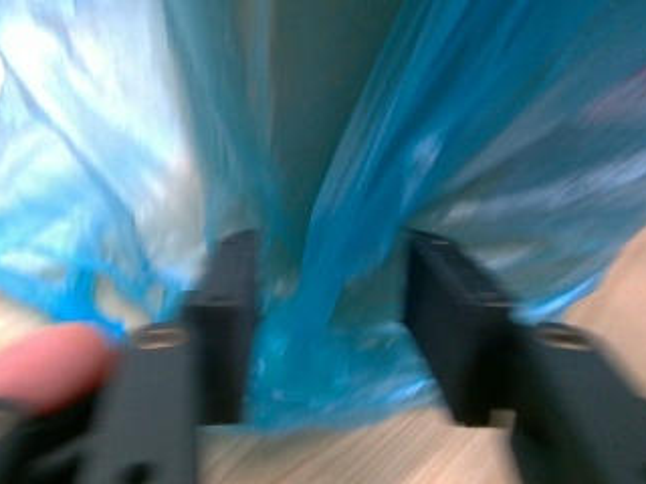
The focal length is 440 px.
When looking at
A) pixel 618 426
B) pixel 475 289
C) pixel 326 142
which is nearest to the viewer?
pixel 618 426

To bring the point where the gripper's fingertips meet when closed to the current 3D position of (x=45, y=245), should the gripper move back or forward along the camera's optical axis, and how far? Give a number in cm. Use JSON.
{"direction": "forward", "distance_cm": 5.9}

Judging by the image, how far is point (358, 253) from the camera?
0.098 m

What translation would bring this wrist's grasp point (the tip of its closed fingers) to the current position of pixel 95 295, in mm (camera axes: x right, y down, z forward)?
(-89, 14, 47)

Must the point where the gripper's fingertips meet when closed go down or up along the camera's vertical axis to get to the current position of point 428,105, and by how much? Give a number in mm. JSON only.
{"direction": "up", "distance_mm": 35}

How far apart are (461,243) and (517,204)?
0.026m

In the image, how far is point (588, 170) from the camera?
0.118m

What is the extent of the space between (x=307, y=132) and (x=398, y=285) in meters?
0.043

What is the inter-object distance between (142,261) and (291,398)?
0.265 ft

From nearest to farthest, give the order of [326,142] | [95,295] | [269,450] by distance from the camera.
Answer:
[326,142] → [269,450] → [95,295]

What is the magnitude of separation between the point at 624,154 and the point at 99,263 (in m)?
0.176

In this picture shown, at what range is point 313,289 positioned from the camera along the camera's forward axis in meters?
0.101

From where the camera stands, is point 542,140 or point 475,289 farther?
point 542,140

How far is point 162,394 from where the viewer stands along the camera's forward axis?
0.182ft

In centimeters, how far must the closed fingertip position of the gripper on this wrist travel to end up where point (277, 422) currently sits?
5.3

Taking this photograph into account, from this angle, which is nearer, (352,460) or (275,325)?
(275,325)

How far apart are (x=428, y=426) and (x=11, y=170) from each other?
21.4 centimetres

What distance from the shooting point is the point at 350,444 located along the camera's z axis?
0.134 meters

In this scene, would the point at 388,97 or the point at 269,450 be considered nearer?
the point at 388,97

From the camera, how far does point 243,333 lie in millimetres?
77

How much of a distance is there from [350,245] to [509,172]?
4.9 centimetres

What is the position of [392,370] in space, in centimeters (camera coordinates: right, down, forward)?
(1.9, 3.6, 12.5)

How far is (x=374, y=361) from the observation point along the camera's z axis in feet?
0.404

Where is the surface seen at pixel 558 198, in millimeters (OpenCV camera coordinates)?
(63, -12, 122)

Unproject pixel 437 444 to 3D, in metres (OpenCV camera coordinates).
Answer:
(0.035, 0.063, 0.139)

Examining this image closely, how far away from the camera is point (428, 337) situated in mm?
89

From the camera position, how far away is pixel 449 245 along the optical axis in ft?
0.309
